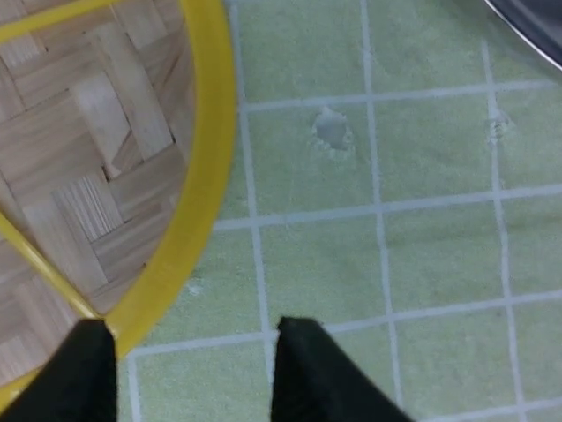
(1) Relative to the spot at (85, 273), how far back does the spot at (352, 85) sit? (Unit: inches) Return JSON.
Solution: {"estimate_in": 1.6}
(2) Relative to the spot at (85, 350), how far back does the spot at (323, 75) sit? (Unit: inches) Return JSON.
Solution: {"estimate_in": 6.9}
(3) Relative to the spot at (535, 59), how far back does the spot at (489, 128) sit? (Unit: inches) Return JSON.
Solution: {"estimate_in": 2.8}
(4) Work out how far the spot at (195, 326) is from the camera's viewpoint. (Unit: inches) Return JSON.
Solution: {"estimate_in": 10.3}
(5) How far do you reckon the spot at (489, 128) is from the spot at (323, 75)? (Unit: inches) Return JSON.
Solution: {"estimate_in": 2.6}
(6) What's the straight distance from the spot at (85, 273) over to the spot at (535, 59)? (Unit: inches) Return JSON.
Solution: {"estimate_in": 5.6}
